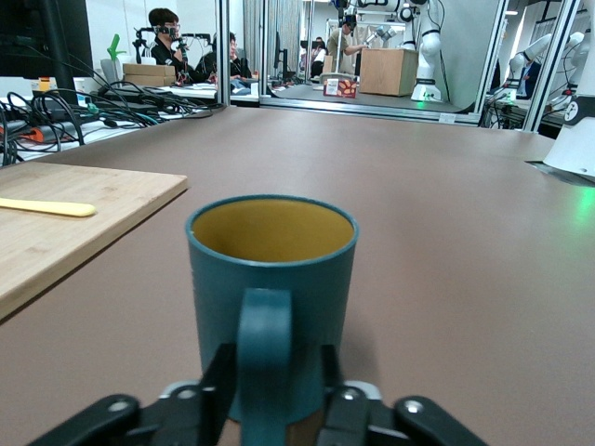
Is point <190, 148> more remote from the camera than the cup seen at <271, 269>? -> yep
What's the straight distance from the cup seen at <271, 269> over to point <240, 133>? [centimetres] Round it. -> 86
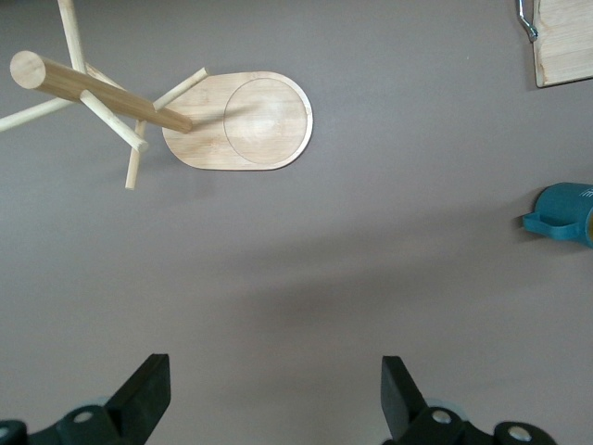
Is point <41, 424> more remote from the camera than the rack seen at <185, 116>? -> yep
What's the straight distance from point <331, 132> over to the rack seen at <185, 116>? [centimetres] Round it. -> 21
